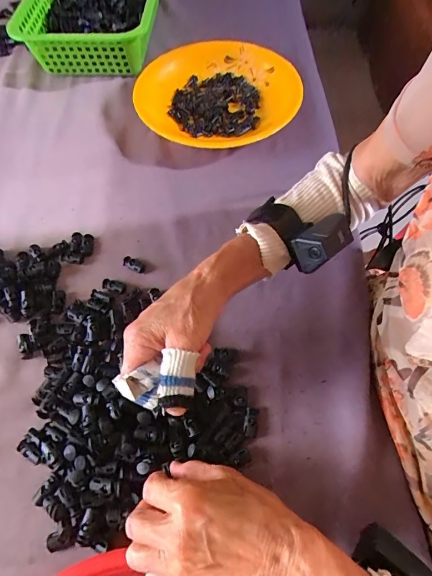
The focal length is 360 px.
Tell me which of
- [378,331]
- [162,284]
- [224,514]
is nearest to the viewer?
[224,514]

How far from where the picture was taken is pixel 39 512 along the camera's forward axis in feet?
1.034

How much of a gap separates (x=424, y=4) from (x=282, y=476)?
143.7 centimetres

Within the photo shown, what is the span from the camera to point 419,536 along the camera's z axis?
0.297 m

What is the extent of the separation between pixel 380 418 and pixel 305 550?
164 millimetres

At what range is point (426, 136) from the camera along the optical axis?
266mm

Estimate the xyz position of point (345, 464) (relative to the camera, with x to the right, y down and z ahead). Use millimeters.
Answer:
(119, 162, 328)

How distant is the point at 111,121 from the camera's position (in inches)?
21.96

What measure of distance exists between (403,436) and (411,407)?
32 mm

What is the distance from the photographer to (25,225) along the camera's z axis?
469 mm

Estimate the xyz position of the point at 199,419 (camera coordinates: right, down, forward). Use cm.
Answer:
(-1.5, 12.3, 33.3)

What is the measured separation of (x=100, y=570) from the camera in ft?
0.903

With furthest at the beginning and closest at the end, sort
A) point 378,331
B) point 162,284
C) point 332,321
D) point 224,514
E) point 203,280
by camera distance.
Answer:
point 162,284
point 332,321
point 378,331
point 203,280
point 224,514

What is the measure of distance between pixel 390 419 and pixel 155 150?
0.456 metres

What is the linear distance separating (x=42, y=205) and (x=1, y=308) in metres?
0.160

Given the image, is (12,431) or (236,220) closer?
(12,431)

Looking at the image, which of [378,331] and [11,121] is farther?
[11,121]

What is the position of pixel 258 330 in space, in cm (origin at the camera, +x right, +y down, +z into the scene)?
(4.7, 4.7, 39.4)

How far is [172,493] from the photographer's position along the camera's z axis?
0.790 feet

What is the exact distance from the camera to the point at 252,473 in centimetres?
32.6

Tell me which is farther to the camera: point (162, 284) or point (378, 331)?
point (162, 284)

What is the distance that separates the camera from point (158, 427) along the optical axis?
0.322 m

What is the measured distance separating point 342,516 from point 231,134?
489 millimetres
